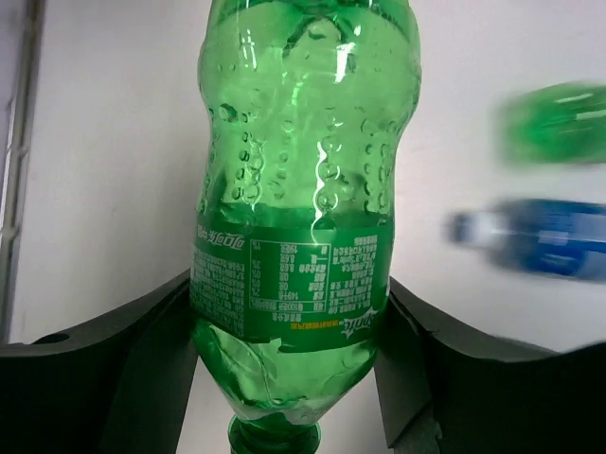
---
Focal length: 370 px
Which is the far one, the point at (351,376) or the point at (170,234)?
The point at (170,234)
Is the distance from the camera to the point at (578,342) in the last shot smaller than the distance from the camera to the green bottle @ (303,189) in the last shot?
No
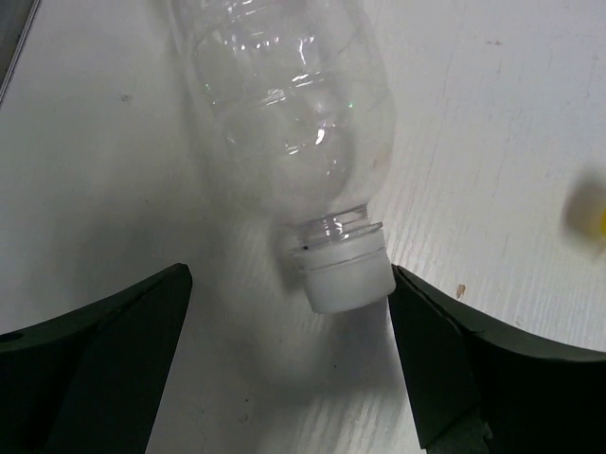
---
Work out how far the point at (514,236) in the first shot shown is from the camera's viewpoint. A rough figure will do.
30 cm
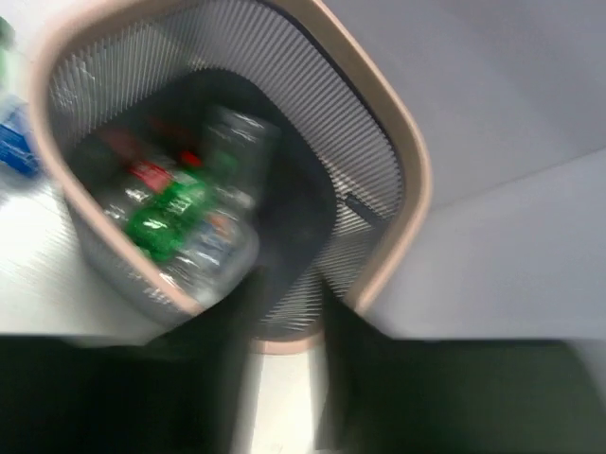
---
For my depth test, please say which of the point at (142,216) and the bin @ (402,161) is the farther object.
The point at (142,216)
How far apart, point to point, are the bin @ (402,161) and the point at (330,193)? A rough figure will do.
10 cm
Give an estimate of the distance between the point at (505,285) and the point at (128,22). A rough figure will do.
50 cm
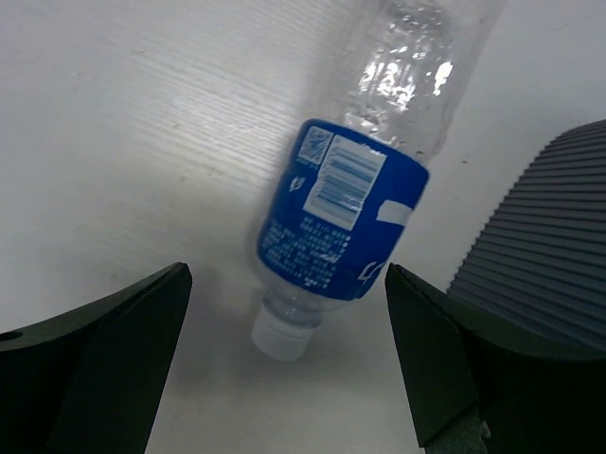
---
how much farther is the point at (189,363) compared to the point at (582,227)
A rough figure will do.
4 cm
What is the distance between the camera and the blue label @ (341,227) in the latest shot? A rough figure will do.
15 cm
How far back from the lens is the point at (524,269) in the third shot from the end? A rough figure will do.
16 cm
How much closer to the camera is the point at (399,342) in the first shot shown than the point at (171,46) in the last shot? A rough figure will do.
9 cm
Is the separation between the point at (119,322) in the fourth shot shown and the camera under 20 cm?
Yes
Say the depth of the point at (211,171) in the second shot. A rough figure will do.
15 cm
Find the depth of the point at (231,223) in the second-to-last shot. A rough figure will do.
48 cm
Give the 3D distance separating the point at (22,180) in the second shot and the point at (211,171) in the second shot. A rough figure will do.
8 cm
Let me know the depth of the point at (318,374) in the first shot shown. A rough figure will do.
10 cm
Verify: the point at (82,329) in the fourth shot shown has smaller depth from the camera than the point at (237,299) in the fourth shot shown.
Yes
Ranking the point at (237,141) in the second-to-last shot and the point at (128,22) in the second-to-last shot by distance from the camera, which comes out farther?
The point at (237,141) in the second-to-last shot
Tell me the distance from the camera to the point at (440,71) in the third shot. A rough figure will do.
49 cm
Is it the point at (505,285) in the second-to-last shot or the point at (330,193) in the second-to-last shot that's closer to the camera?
The point at (330,193) in the second-to-last shot
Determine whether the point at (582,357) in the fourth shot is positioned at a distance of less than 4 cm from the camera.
No
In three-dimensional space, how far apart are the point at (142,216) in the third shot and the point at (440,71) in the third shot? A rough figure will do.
42 cm
